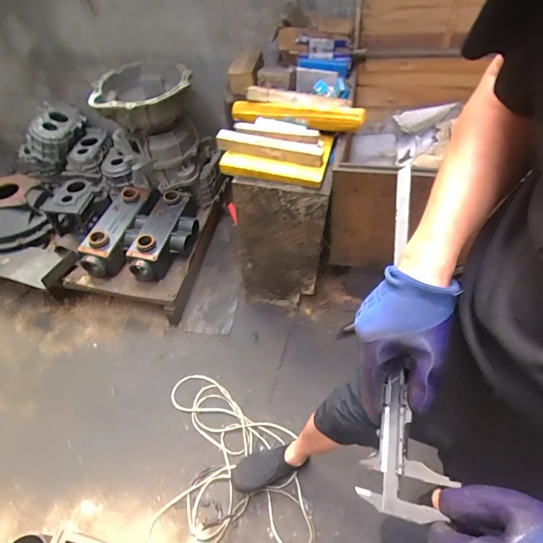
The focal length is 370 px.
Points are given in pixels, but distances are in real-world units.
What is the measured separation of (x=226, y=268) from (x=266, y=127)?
0.636 meters

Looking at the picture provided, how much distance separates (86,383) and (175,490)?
0.460m

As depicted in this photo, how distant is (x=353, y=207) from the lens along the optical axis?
3.365ft

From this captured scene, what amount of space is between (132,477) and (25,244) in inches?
37.68

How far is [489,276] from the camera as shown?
358mm

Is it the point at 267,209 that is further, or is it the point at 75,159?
the point at 75,159

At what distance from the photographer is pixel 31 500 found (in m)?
1.038

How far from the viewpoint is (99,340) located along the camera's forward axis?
133.1cm

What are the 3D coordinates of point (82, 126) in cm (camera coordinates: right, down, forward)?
(-78.5, -60.2, 154.1)

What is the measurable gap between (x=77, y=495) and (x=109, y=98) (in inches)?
46.25

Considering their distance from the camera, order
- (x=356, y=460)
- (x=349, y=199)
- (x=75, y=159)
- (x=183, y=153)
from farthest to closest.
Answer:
(x=75, y=159), (x=183, y=153), (x=356, y=460), (x=349, y=199)

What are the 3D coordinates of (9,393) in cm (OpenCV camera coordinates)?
(-87.7, 40.8, 123.8)

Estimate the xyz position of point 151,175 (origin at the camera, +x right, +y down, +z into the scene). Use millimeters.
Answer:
(-442, -353, 1360)

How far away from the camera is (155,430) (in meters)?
1.163

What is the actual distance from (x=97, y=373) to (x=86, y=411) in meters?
0.128

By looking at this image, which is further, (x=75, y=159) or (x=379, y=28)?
(x=75, y=159)

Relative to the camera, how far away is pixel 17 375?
1.276 m

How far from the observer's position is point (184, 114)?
1.284 metres

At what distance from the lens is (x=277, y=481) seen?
105.8 centimetres

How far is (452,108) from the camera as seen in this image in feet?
4.026

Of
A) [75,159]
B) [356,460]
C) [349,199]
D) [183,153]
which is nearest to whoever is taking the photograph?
[349,199]

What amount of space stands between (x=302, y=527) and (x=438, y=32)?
58.36 inches

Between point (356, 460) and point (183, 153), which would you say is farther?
point (183, 153)
